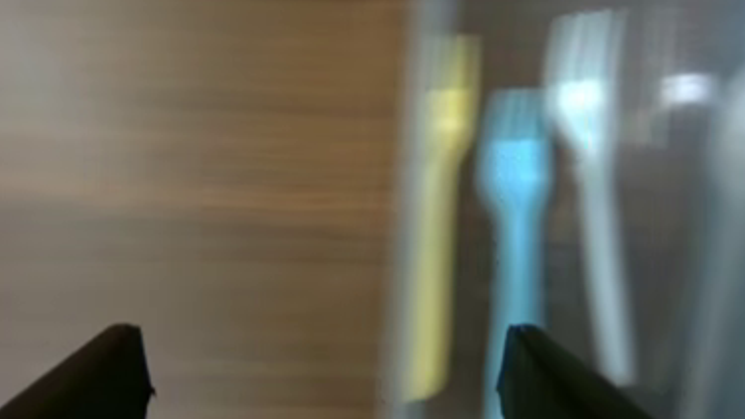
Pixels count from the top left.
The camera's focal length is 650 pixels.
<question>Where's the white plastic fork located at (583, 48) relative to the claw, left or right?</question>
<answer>Right, I think.</answer>
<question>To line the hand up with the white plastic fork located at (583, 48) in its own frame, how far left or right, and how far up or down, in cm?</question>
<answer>Shift 11.6 centimeters right and 2.5 centimeters down.</answer>
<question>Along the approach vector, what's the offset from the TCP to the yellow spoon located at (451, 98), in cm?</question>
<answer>19.9 centimeters forward.</answer>
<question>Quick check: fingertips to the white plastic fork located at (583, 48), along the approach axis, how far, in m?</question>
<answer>Around 0.210 meters forward.</answer>
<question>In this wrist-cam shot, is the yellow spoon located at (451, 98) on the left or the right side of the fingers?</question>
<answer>I'm going with right.</answer>
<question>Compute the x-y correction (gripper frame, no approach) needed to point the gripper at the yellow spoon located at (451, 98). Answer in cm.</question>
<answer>Shift 5.5 centimeters right and 4.6 centimeters down.</answer>
